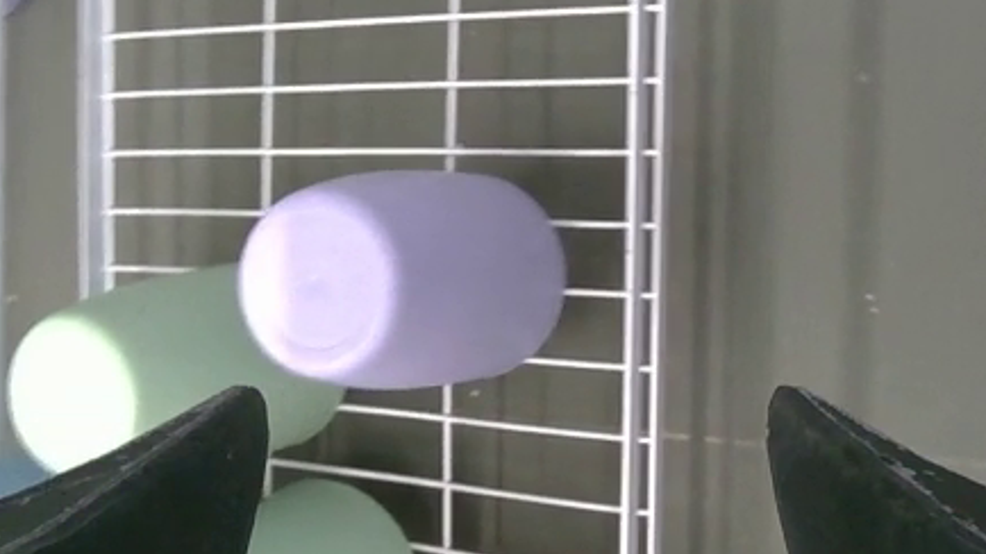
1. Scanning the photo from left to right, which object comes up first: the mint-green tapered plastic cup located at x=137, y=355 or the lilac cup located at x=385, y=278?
the mint-green tapered plastic cup
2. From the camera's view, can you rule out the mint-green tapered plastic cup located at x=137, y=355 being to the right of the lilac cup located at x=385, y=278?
yes
